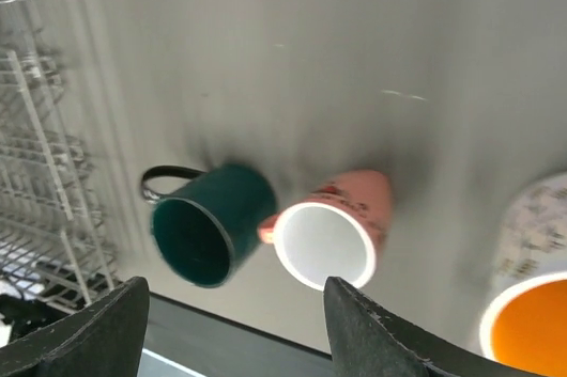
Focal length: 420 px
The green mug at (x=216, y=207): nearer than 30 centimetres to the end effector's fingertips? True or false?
True
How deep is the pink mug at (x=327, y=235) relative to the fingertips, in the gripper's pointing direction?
9.4 centimetres
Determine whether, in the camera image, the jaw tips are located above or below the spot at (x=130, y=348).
Above
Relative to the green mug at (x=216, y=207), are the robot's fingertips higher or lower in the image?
Lower
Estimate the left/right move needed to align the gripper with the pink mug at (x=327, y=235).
Right by 5.8 centimetres
